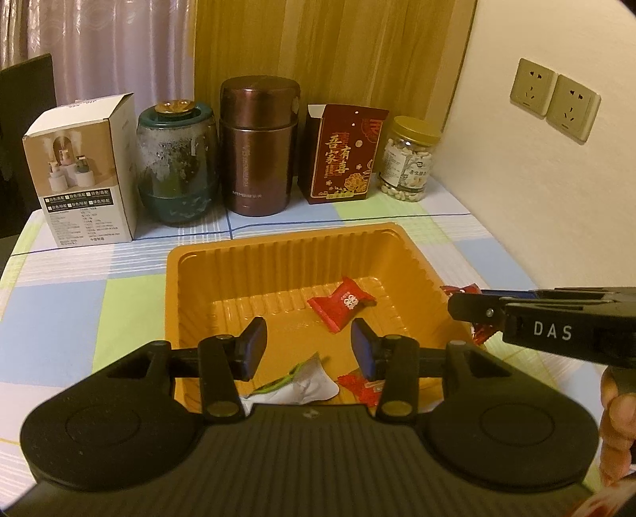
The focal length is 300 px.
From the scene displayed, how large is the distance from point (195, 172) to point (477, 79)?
1.781 ft

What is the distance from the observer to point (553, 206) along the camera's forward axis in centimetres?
35.8

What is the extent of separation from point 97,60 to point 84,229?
1046 millimetres

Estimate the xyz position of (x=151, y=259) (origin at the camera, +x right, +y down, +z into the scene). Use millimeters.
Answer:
(-205, 11, 345)

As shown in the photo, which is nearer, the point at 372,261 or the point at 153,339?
the point at 153,339

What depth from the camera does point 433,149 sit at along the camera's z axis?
47.2cm

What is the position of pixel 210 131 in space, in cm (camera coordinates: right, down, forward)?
(-13.1, -15.8, 35.2)

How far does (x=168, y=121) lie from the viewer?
1.011ft

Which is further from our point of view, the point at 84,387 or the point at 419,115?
the point at 419,115

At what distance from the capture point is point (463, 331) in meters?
0.250

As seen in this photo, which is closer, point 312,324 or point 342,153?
point 312,324

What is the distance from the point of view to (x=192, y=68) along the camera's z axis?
1.163 feet

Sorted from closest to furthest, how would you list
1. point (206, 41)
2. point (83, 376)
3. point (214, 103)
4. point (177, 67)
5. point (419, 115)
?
point (83, 376)
point (206, 41)
point (214, 103)
point (419, 115)
point (177, 67)

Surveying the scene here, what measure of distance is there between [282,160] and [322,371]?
28.7 centimetres

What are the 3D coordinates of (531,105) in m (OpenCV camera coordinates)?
(0.374, -0.247, 0.349)

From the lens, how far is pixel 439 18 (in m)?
0.382

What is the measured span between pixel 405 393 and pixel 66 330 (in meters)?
0.354

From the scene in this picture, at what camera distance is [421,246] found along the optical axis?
437mm

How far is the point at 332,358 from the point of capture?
0.284 meters

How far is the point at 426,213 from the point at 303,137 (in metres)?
0.257

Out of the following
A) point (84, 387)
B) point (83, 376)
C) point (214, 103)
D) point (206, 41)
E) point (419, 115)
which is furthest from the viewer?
point (419, 115)

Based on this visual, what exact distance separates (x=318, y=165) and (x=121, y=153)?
0.918ft

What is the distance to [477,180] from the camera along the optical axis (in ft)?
1.684
